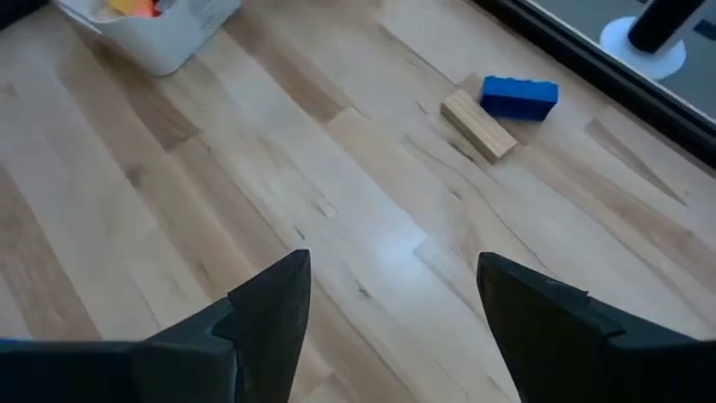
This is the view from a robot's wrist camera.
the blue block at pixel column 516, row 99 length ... 0.065 meters.
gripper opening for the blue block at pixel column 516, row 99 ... 0.034 meters.
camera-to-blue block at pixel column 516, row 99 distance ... 0.322 meters.
